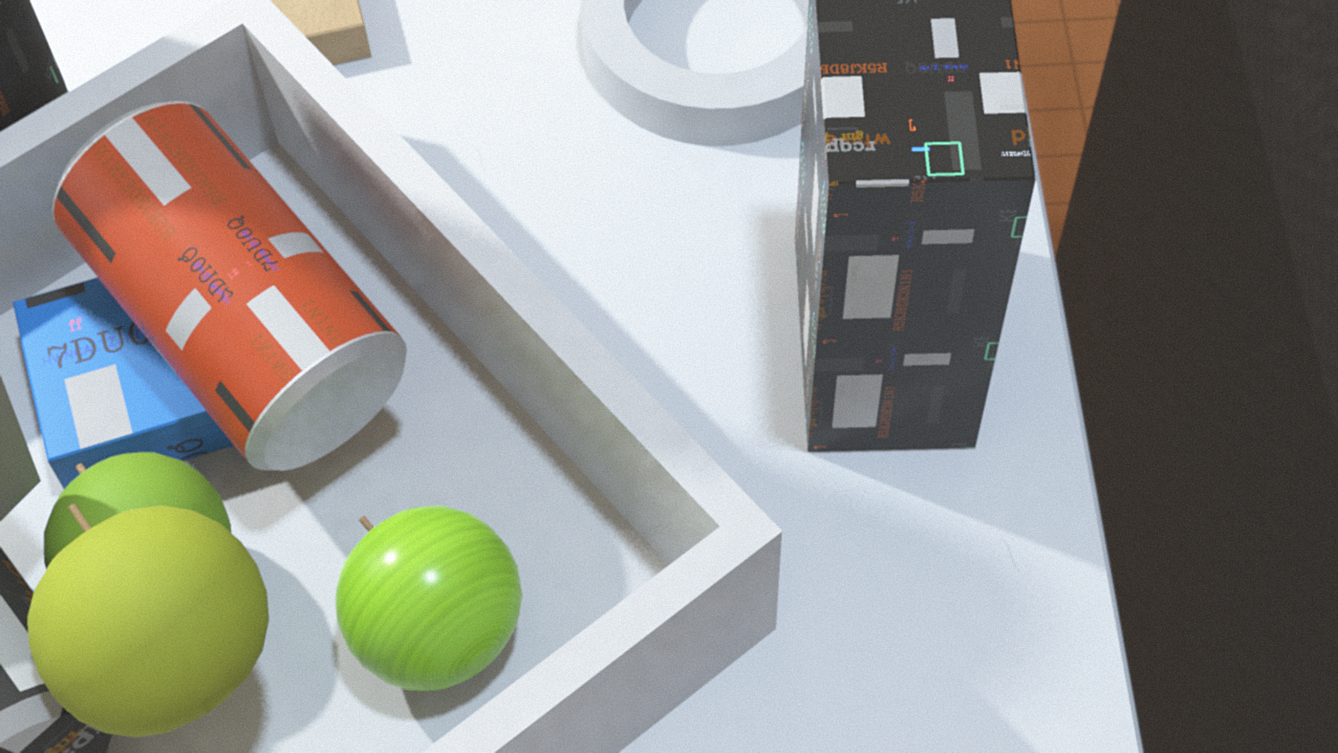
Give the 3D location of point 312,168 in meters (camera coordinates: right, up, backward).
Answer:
(-0.139, 0.081, -0.795)

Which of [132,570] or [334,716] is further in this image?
[334,716]

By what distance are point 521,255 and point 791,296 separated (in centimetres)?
10.6

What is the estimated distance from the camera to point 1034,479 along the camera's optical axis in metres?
0.733

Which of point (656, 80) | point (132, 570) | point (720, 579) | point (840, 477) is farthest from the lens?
point (656, 80)

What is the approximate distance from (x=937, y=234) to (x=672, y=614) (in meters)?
0.142

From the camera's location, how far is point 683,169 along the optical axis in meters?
0.807

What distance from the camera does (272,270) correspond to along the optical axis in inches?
26.38

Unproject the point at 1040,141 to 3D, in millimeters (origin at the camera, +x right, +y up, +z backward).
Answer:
(303, 191, -1659)

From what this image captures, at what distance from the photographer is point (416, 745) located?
2.237 ft

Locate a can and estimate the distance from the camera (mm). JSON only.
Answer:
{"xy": [228, 285], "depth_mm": 667}

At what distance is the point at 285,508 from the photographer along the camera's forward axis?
72.9 cm

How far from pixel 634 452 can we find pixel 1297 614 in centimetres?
39.9

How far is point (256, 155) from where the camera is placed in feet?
2.660

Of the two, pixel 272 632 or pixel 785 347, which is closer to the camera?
pixel 272 632

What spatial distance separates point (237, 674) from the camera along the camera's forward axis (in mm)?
610

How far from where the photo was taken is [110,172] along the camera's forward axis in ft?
2.241

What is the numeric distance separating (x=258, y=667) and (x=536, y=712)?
13.3 centimetres
